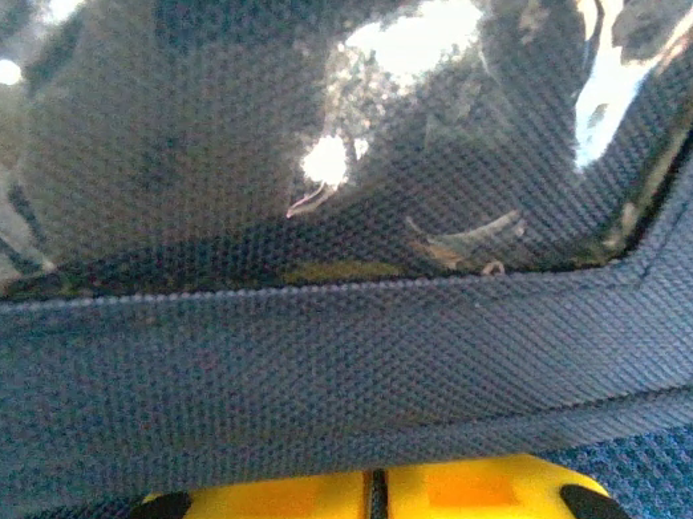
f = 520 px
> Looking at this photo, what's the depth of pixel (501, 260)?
about 6.8cm
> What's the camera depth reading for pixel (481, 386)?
about 7.0cm
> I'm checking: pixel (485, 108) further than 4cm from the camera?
yes
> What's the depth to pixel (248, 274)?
about 6.6cm
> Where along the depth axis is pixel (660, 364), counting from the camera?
about 7.3cm
